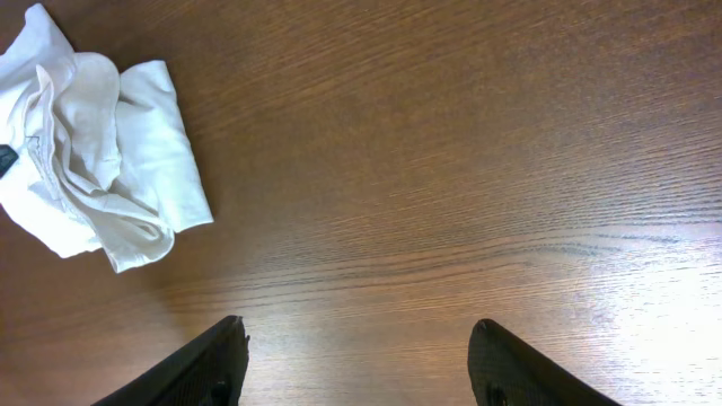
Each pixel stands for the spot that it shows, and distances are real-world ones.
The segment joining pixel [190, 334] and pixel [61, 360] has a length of 24.8 centimetres.
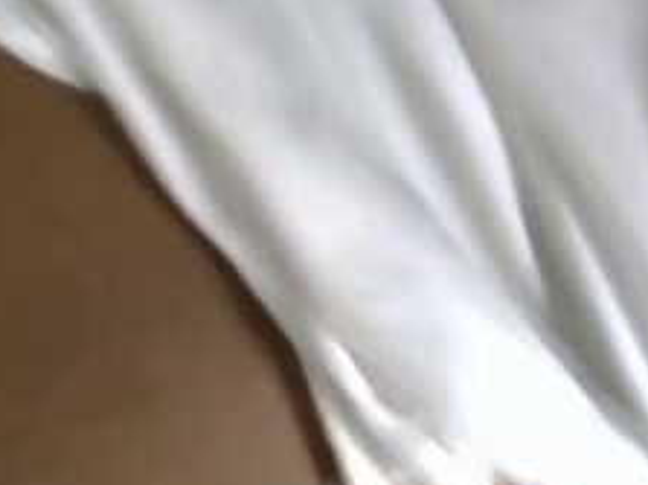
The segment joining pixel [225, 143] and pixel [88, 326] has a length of 6.4 centimetres.
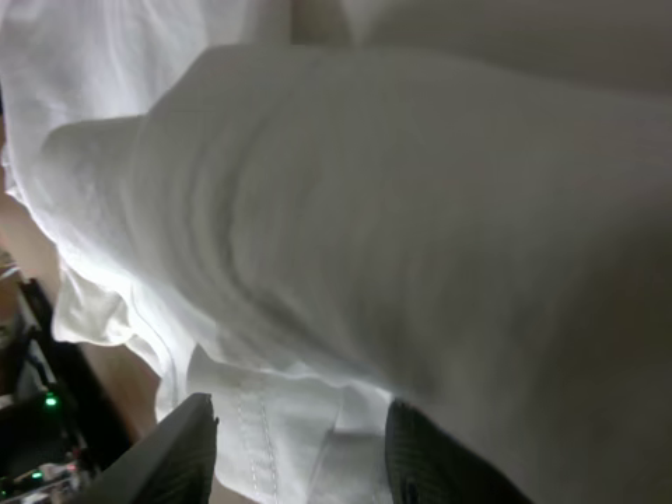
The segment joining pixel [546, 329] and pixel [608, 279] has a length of 1.2 centimetres.
